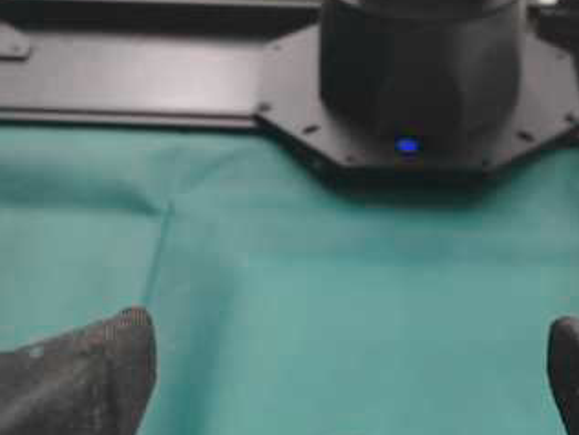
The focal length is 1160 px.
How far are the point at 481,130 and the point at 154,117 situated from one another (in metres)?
0.207

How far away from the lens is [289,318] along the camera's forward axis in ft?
1.933

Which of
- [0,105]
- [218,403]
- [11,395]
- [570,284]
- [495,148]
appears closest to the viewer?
[11,395]

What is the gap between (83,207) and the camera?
0.683 metres

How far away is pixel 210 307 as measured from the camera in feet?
1.967

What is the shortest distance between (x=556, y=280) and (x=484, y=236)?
0.170 ft

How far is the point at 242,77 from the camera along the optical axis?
2.667 feet

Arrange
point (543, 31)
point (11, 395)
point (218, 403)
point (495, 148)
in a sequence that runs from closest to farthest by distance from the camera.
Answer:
point (11, 395)
point (218, 403)
point (495, 148)
point (543, 31)

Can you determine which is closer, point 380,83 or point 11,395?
point 11,395

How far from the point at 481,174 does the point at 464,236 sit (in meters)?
0.048

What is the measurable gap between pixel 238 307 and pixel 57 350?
0.470 metres

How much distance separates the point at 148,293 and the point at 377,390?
141mm

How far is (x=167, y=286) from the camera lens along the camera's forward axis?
2.036 ft

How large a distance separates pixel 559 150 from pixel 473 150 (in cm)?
6.1

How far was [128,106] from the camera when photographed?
0.761 metres

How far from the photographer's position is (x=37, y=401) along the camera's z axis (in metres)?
0.111

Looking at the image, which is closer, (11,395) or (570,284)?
(11,395)

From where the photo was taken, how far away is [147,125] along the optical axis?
0.743m

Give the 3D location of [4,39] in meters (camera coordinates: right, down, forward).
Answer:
(-0.207, -0.129, 0.867)

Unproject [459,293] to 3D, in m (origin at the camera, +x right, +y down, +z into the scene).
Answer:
(0.089, 0.039, 0.603)

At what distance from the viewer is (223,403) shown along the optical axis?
54.2 centimetres

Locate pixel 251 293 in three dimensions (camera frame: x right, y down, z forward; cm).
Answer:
(-2.0, 4.0, 60.7)

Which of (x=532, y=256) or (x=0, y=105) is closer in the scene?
(x=532, y=256)
